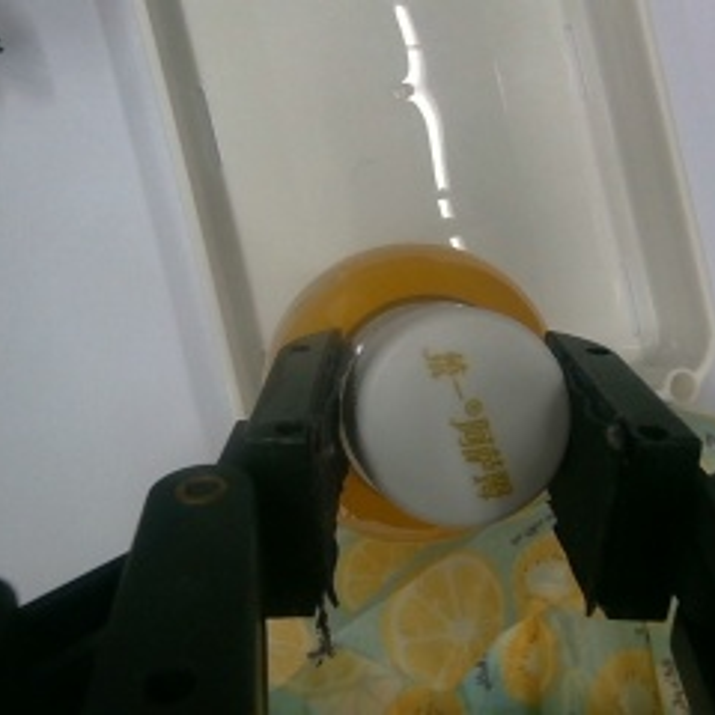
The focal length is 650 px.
Tell me how wide the white cap is. (in centimetres) A rough figure will do. Digits only. 3
